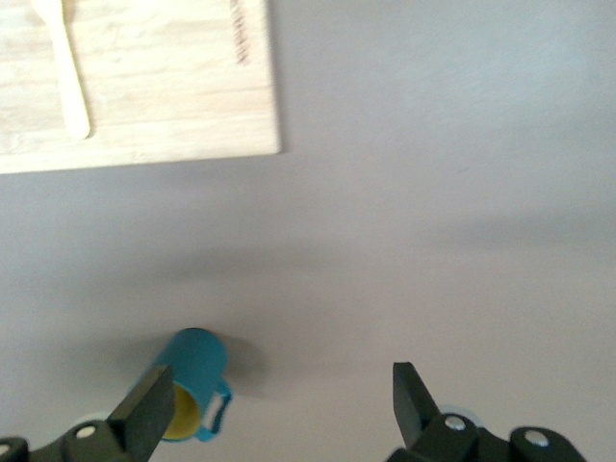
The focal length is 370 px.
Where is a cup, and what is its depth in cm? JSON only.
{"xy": [195, 355], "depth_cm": 40.2}
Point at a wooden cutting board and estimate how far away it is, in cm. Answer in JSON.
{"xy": [174, 71], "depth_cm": 34.5}
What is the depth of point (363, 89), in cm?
35.9
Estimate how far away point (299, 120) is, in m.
0.371
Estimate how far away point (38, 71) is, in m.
0.350
